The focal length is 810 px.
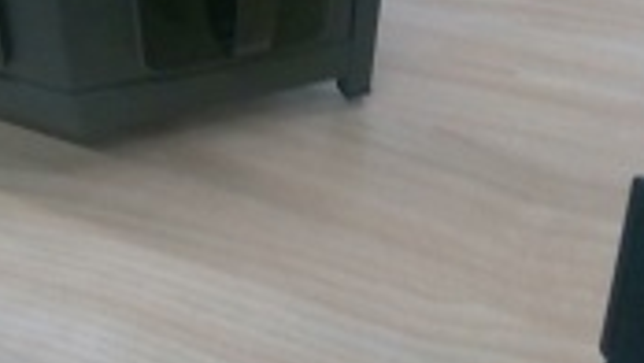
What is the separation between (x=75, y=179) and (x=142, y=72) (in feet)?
0.20

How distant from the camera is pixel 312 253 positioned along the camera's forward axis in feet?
1.11

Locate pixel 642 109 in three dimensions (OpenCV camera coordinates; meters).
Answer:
(0.154, -0.036, 0.427)

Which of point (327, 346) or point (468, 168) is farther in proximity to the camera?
point (468, 168)

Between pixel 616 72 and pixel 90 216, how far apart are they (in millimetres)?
283

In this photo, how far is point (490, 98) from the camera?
428mm

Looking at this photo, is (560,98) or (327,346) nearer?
(327,346)

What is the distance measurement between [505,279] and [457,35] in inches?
7.13

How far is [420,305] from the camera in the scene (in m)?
0.32

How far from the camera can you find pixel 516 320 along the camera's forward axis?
0.32 m

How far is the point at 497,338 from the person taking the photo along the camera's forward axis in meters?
0.31

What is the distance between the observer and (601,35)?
47.9cm

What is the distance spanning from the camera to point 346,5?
0.37m

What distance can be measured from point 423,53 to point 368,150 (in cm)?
9.1

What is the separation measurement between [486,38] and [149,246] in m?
0.24

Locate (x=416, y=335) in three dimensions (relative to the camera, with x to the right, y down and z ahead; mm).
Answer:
(34, 57, 313)

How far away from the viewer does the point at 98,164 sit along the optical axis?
37.3 centimetres

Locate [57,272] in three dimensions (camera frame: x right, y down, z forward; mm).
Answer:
(-109, 38, 321)

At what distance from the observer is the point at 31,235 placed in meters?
0.34

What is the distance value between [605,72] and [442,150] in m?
0.11
